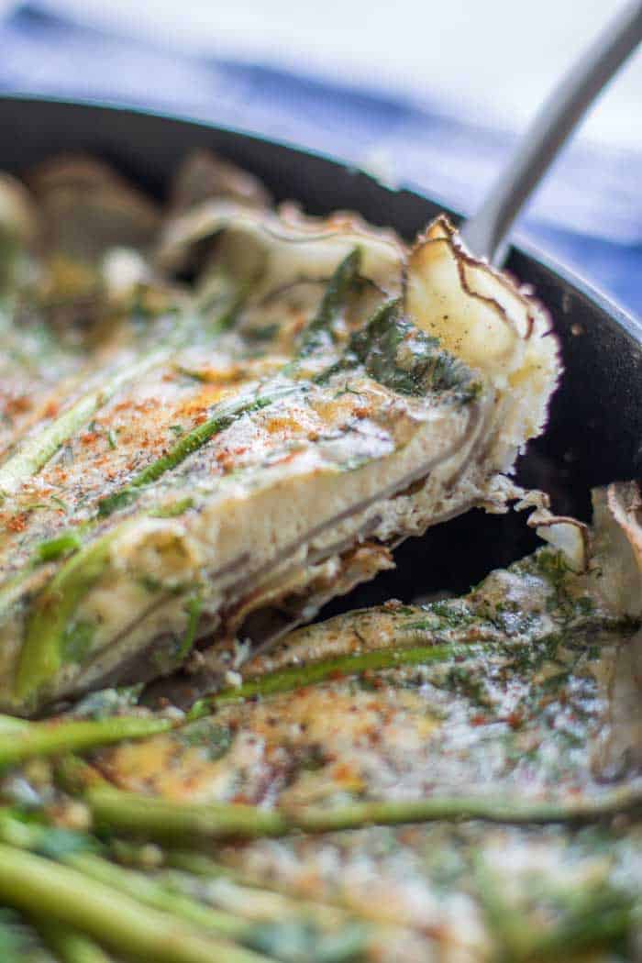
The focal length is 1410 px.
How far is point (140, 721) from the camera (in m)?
0.281
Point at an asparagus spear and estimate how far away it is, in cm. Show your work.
Position in the image: (332, 673)
Opposite edges: (188, 713), (488, 647)
Apparent size = sqrt((488 - 188)^2 + (713 - 647)^2) = 307 px
True size: about 6.5 cm
Depth = focal length * true size / apparent size = 1410 * 6.5 / 307 = 29.9 cm
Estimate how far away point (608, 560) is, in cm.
31.5
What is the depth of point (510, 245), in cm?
38.1
